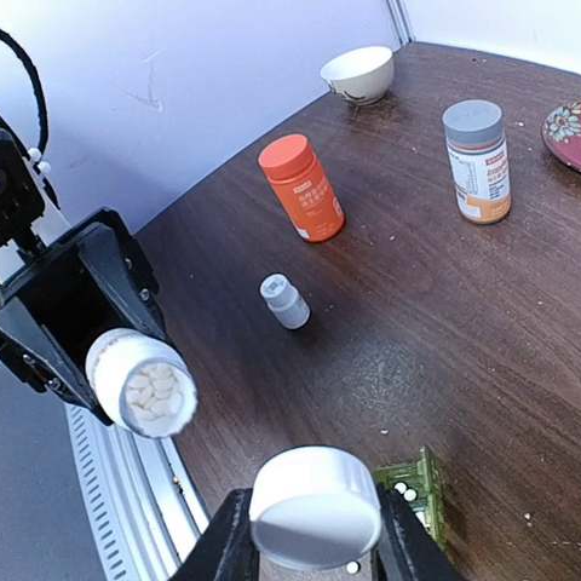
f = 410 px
Give me the depth of the bottle at column 291, row 164. Give it in inches. Answer in JSON. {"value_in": 14.3}
Give an estimate of the overall length of the bottle at column 291, row 164. Give it in inches. Answer in JSON. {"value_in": 4.6}
To grasp the bottle at column 291, row 164, what opening width is needed in inches? Answer in JSON. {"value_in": 2.0}
